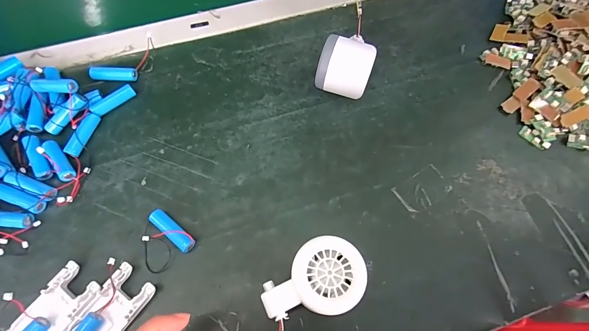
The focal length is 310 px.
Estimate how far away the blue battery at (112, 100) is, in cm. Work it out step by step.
Opposite edges: (92, 113), (133, 88)
Actual span ≈ 5.4 cm
Span in the image = √((133 - 92)² + (113 - 88)²) = 48 px
Depth = focal length · actual span / span in the image = 310 · 5.4 / 48 = 34.9 cm
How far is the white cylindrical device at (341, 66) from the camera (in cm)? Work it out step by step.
Opposite edges: (355, 34), (335, 93)
Actual span ≈ 6.9 cm
Span in the image = √((355 - 335)² + (93 - 34)²) = 62 px
Depth = focal length · actual span / span in the image = 310 · 6.9 / 62 = 34.5 cm
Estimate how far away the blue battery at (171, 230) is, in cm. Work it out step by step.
Opposite edges: (152, 211), (191, 249)
Actual span ≈ 5.2 cm
Span in the image = √((191 - 152)² + (249 - 211)²) = 54 px
Depth = focal length · actual span / span in the image = 310 · 5.2 / 54 = 29.9 cm
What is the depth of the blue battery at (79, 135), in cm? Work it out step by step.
Opposite edges: (95, 114), (70, 155)
Actual span ≈ 5.2 cm
Span in the image = √((95 - 70)² + (155 - 114)²) = 48 px
Depth = focal length · actual span / span in the image = 310 · 5.2 / 48 = 33.6 cm
